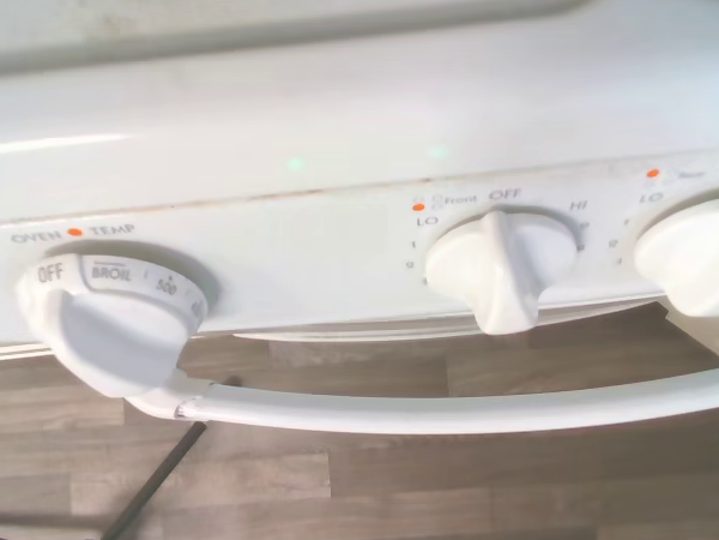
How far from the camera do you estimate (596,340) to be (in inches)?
44.03

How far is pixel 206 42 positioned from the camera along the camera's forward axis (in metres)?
0.20

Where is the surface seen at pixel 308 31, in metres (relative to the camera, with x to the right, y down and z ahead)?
(-0.014, -0.066, 0.201)

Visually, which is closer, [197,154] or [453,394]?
[197,154]

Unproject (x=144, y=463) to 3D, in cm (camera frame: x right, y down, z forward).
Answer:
(-33.8, 30.5, 113.5)

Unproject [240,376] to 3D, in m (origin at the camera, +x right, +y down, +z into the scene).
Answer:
(-0.189, 0.168, 1.135)

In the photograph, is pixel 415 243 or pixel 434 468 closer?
pixel 415 243

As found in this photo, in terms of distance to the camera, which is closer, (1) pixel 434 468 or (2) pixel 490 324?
(2) pixel 490 324

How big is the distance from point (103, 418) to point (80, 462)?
0.08 metres

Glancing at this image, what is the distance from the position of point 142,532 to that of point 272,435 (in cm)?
24.9

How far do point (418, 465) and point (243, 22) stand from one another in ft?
3.24

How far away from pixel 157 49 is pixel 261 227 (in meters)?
0.06

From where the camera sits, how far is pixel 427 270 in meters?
0.24

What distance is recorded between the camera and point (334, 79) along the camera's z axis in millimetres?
190

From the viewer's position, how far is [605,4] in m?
0.19

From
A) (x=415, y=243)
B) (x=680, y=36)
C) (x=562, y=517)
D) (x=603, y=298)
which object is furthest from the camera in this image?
(x=562, y=517)

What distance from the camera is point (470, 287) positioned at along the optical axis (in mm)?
246

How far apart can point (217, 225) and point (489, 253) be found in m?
0.09

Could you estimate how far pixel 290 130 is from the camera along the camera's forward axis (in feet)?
0.64

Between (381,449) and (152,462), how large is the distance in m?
0.36

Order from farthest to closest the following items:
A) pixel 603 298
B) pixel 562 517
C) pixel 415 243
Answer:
pixel 562 517 → pixel 603 298 → pixel 415 243

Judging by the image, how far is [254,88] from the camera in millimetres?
190

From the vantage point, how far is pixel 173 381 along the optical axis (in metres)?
0.34
